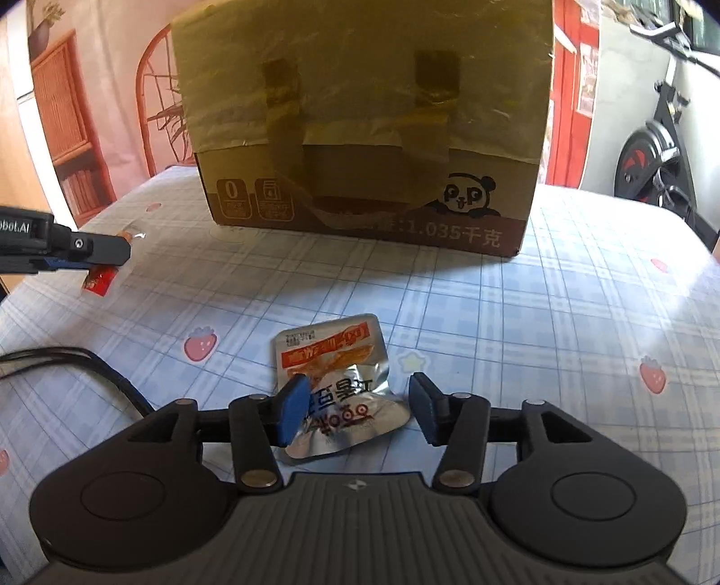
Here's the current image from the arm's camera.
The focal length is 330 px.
Prompt: checking depth order, point (574, 237) or point (282, 443) nearer the camera? Answer in a sentence.
Response: The nearer one is point (282, 443).

Prompt: Distance of point (462, 429) from the lens? Measure in meters. Tell me briefly.
Response: 0.07 m, roughly.

Prompt: distance camera point (314, 105)
Measure in meters. Answer in a sentence.
Response: The camera is 0.21 m from point (314, 105).

